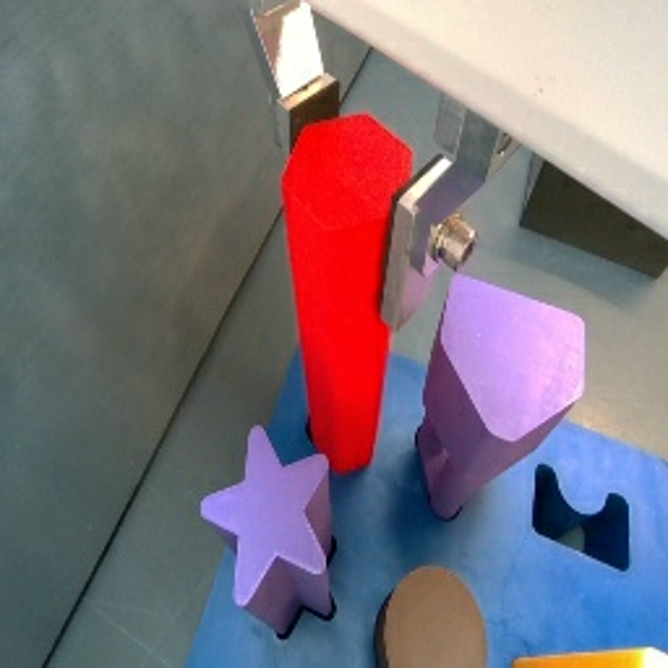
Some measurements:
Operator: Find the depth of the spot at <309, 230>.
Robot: Approximately 12.0 cm
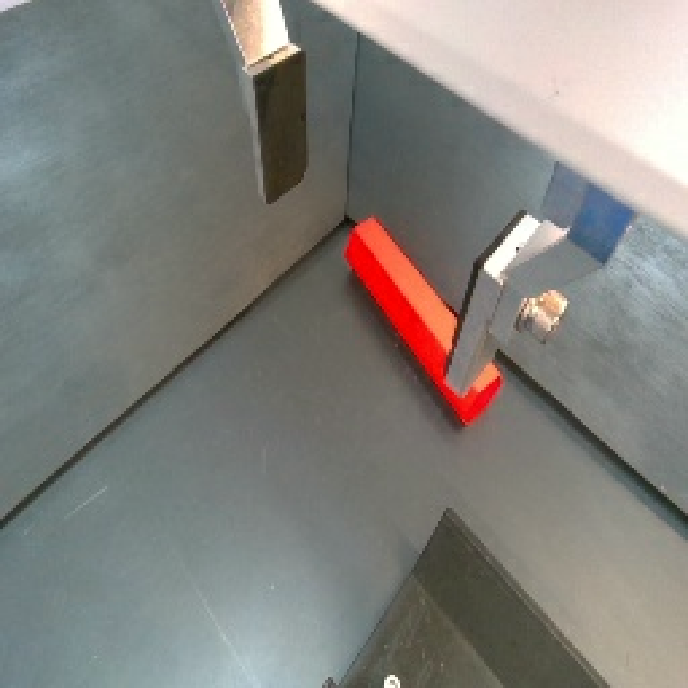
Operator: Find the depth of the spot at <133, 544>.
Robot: Approximately 27.6 cm
